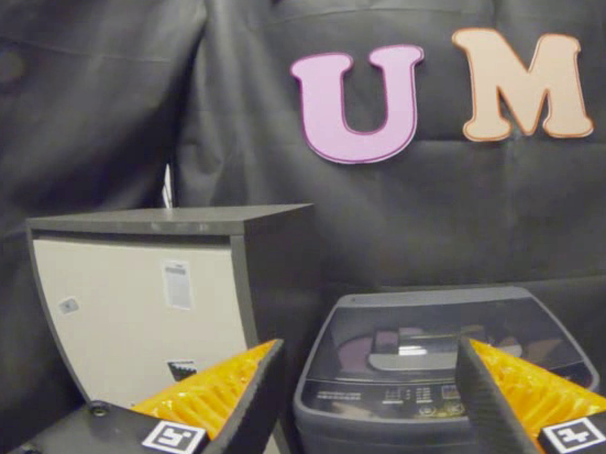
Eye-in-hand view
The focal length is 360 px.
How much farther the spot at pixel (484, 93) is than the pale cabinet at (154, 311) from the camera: 26.5 cm.
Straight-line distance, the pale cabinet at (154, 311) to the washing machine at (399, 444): 31.4 cm.
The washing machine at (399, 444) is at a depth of 31.4 cm.
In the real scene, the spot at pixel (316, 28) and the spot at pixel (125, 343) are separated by 80.1 cm, point to point.
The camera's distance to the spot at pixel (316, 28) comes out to 71.8 cm.
